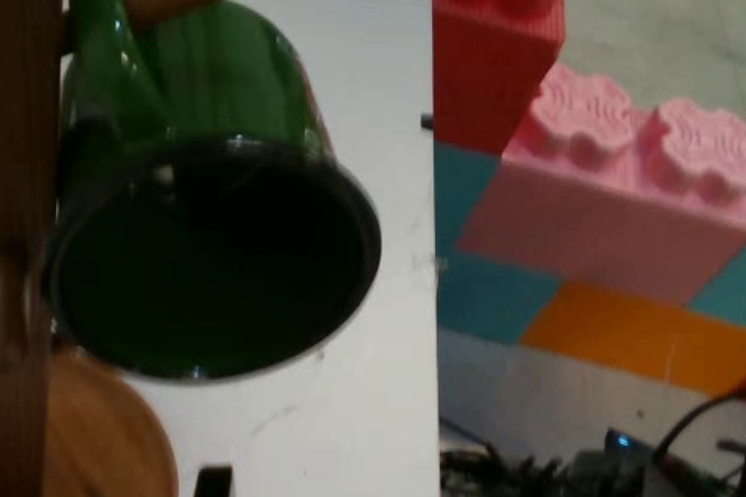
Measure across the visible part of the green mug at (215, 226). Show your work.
Physical size ≈ 10.4 cm
Opposite edges: (202, 378), (235, 5)
Apparent size = √((235 - 202)² + (378 - 5)²) = 374 px
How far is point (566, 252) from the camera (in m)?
1.10
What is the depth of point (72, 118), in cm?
24.5
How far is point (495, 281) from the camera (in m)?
1.16
